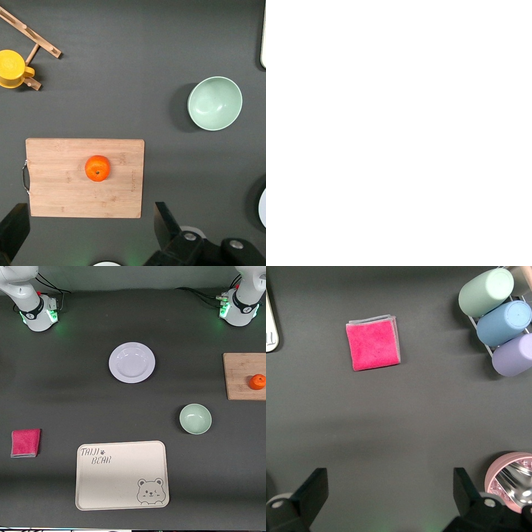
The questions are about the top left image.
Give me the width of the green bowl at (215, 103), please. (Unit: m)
I'd estimate 0.135 m.
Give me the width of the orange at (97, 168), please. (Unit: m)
I'd estimate 0.066 m.
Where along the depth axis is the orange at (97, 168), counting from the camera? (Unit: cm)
Maybe 55.1 cm.
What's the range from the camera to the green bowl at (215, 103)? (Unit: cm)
57.5 cm from the camera.
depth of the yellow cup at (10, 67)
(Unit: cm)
Looks like 47.0 cm.
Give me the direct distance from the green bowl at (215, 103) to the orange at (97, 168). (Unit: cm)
Roughly 36.0 cm.
